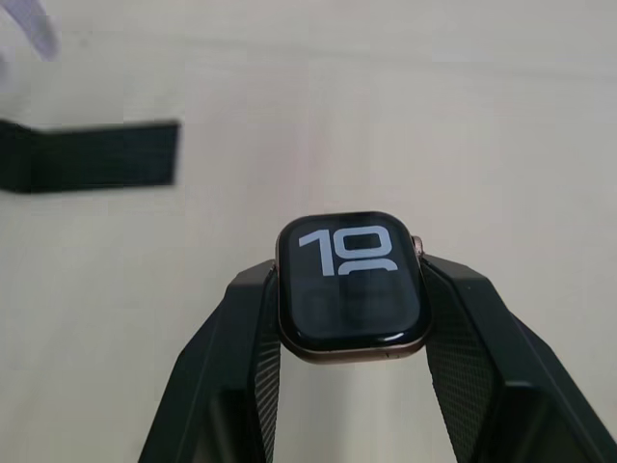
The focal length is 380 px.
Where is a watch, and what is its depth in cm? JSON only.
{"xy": [354, 304], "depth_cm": 8.5}
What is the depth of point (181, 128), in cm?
28.5
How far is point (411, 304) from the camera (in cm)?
8.5
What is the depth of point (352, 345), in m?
0.082
